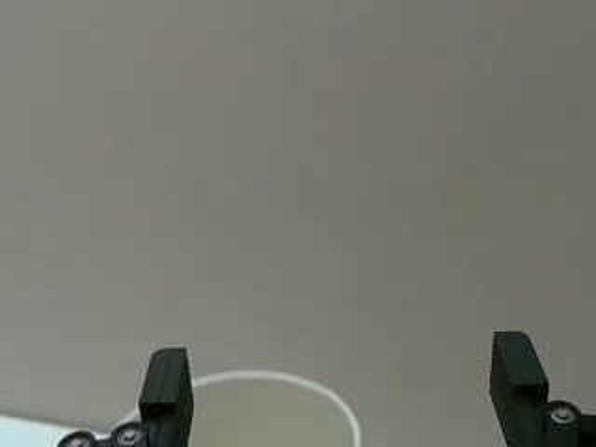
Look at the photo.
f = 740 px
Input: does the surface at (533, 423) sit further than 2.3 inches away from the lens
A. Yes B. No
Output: A
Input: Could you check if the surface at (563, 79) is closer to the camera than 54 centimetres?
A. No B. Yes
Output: B
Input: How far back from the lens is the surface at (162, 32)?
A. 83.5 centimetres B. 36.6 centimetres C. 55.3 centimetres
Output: B
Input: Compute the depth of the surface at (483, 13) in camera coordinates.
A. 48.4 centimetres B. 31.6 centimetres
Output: B
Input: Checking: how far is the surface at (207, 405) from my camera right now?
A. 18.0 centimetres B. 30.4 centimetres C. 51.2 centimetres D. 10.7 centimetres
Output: B
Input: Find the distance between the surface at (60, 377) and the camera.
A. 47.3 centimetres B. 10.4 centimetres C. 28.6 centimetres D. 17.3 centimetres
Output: A
